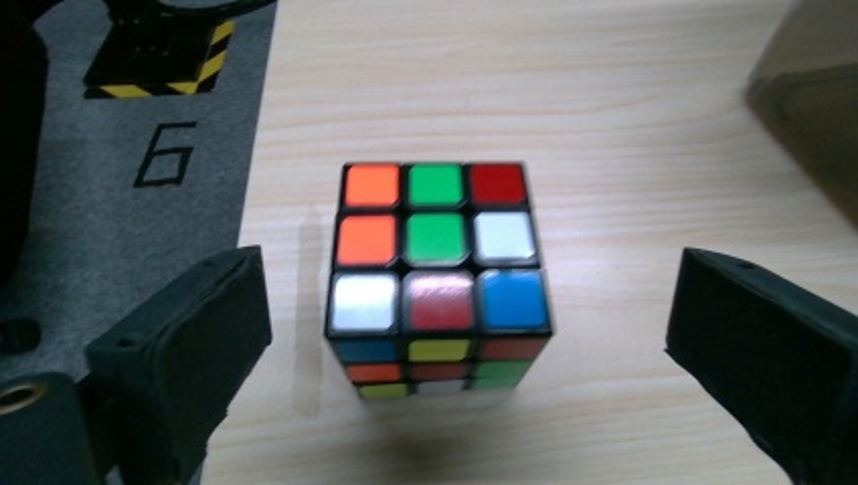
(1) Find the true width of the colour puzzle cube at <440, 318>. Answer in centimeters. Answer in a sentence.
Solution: From the image, the width of the colour puzzle cube at <440, 318> is estimated at 5.5 cm.
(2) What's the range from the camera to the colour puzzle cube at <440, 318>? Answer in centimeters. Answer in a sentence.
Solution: Relative to the camera, the colour puzzle cube at <440, 318> sits at a depth of 10.9 cm.
